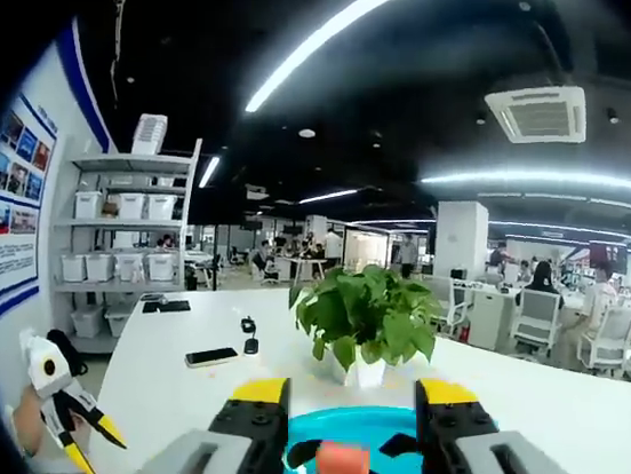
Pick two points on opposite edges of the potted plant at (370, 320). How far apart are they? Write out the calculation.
Real span ≈ 22.7 cm
Opposite edges: (347, 272), (392, 364)
Span in pixels = √((392 − 347)² + (364 − 272)²) = 102 px
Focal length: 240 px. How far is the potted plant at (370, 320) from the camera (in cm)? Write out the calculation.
Distance = focal length × real span ÷ span in pixels = 240 × 22.7 ÷ 102 = 53.4 cm
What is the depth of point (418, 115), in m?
2.21
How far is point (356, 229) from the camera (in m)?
5.96
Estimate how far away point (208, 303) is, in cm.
117.8
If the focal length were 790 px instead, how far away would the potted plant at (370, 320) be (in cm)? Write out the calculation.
Distance = focal length × real span ÷ span in pixels = 790 × 22.7 ÷ 102 = 175.8 cm
